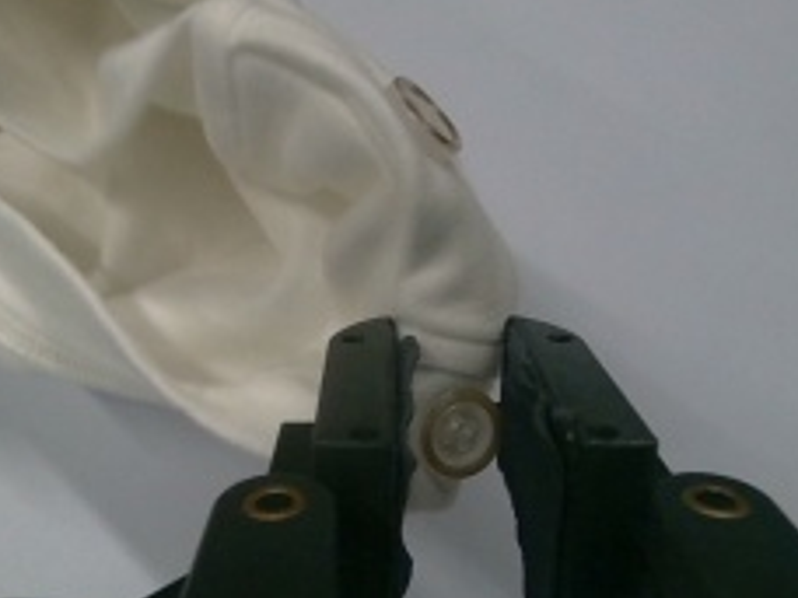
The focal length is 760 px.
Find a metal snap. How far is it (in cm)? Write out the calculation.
Pixel: (463, 431)
Endpoints: (458, 389), (458, 477)
Span in the image = 477 - 389 = 88 px
Actual span ≈ 1.1 cm
Distance = focal length × actual span / span in the image = 760 × 1.1 / 88 = 9.5 cm
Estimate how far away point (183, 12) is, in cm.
13.8
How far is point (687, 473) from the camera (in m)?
0.08
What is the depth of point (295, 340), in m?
0.11
